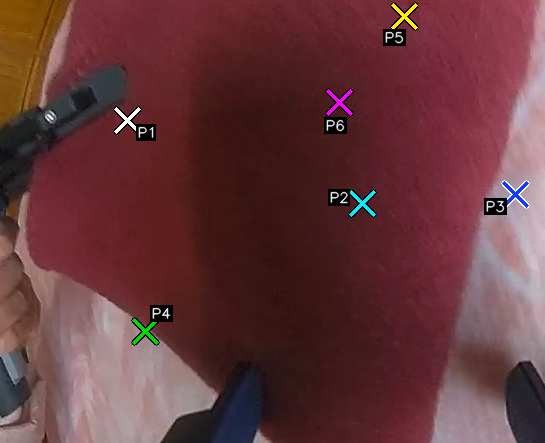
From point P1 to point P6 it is 107 mm.
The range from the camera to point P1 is 204 mm.
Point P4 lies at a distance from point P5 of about 239 mm.
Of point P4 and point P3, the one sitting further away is point P4.
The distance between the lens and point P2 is 140 mm.
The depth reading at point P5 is 131 mm.
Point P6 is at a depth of 144 mm.
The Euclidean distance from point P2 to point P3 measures 46 mm.
